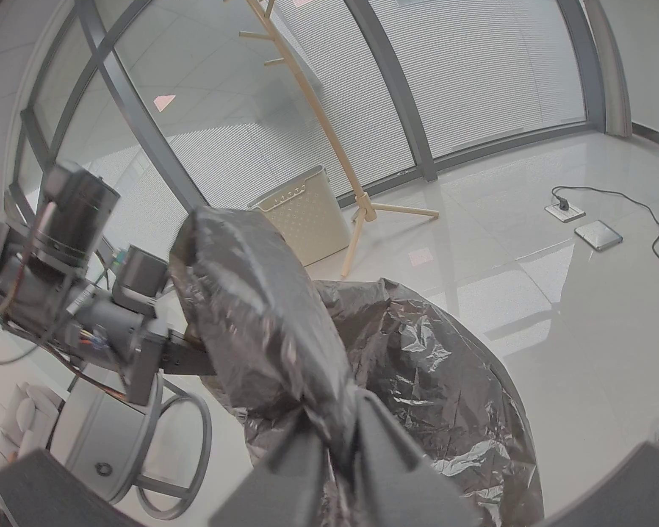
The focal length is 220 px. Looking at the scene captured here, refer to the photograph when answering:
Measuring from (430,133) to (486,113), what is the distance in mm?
391

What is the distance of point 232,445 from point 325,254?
80.2 cm

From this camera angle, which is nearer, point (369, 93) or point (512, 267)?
point (512, 267)

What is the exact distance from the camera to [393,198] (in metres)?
1.18

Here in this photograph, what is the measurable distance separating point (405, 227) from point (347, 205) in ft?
1.81

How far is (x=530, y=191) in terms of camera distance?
67.8 cm

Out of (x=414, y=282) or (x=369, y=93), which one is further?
(x=369, y=93)

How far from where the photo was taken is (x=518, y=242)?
54.2cm

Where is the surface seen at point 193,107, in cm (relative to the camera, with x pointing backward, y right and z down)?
(-110.2, -86.7, -99.7)

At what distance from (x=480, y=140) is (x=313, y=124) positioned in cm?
101.8

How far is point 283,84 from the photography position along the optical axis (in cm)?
104.0

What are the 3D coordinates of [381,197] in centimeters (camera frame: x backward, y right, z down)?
(-125.9, 30.5, -39.2)

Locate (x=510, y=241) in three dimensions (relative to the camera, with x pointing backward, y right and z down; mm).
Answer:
(-559, 565, -77)

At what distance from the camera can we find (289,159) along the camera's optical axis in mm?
1296

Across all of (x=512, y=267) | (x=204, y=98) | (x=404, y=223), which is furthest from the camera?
(x=204, y=98)

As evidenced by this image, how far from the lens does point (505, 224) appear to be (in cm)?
62.3

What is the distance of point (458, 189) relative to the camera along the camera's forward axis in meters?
0.94

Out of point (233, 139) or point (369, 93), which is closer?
point (369, 93)

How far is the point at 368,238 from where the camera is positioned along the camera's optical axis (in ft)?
3.16

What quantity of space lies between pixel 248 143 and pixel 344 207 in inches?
28.95

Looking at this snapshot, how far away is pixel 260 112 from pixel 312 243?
89.6cm

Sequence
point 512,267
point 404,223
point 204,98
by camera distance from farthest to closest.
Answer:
point 204,98 → point 404,223 → point 512,267

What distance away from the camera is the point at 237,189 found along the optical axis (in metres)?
1.43
